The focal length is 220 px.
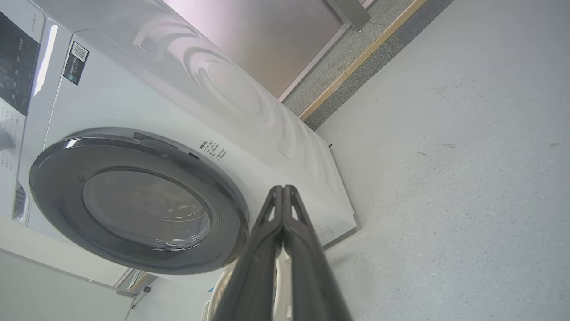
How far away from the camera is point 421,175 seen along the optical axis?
0.570 m

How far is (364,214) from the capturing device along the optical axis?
0.639m

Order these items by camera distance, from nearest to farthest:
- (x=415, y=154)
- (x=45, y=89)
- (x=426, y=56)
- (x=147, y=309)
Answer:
1. (x=45, y=89)
2. (x=415, y=154)
3. (x=426, y=56)
4. (x=147, y=309)

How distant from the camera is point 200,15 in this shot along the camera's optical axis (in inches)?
42.92

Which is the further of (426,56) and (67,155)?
(426,56)

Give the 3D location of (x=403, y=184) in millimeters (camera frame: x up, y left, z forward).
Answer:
(-73, -332, 598)

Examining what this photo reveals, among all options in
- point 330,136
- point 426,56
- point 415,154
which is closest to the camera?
point 415,154

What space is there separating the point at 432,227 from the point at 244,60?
1.166 metres

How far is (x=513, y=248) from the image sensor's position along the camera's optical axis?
14.05 inches

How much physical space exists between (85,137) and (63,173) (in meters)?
0.125

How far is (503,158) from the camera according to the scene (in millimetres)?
444

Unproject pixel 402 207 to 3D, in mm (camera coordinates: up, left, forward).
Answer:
(-127, -310, 564)

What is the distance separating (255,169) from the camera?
46.8cm

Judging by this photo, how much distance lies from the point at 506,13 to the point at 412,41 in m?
0.333

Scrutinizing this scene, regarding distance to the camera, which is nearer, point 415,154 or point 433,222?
point 433,222

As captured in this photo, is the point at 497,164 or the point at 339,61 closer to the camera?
the point at 497,164

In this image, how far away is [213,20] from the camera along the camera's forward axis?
3.638 feet

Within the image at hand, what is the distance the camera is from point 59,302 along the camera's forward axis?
1.512 m

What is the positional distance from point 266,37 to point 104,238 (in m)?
1.129

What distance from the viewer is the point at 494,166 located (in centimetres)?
45.0

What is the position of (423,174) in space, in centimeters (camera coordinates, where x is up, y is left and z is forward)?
(-4.4, -36.9, 56.6)

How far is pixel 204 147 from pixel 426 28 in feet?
3.356

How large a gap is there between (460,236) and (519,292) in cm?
12.4
